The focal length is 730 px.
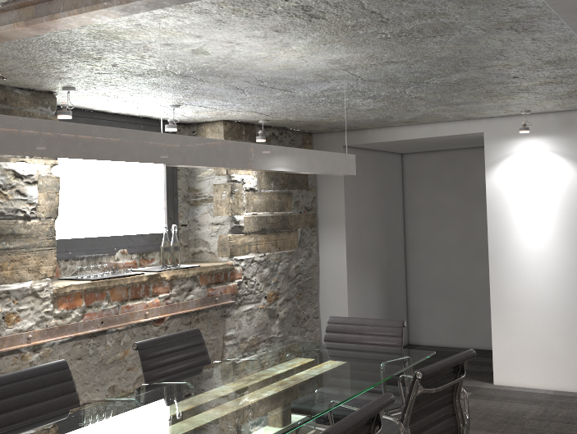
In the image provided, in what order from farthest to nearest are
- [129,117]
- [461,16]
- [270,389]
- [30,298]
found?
[129,117], [30,298], [270,389], [461,16]

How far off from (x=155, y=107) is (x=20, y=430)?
8.53ft

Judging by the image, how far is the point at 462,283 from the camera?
7379 millimetres

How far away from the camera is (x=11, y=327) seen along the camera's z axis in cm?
386

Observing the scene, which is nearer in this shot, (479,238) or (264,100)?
(264,100)

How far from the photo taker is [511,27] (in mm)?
2851

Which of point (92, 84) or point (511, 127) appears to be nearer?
point (92, 84)

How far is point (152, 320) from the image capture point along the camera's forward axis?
15.6 feet

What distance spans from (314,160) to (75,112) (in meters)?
1.95

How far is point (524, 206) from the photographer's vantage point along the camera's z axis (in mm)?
5699

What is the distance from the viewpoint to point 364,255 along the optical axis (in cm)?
686

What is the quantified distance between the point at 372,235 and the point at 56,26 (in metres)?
4.99

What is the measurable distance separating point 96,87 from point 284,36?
4.89 feet

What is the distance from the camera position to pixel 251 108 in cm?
493

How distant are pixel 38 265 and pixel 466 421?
238 cm

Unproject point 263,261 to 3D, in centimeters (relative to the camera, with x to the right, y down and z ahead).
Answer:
(-20, 36, 589)

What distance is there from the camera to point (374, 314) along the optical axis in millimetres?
7015

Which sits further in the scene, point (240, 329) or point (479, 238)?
point (479, 238)

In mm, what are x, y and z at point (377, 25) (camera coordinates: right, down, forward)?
(341, -738, 2760)

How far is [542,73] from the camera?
389cm

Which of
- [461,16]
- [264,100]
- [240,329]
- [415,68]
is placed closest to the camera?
[461,16]

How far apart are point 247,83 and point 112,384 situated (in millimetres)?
1992

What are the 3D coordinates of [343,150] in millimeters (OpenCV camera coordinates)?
(497, -604, 6535)
